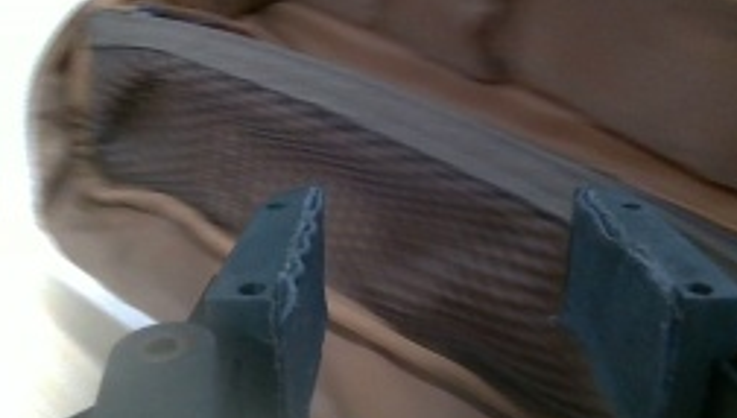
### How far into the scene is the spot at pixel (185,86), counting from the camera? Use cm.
12.3 cm

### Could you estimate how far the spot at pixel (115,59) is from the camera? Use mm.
131 mm

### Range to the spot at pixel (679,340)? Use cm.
6.7 cm

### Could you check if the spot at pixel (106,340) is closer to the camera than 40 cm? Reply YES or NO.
YES

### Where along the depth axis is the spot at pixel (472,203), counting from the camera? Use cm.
9.6 cm

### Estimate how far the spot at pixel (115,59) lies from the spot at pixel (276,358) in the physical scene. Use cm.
8.6 cm

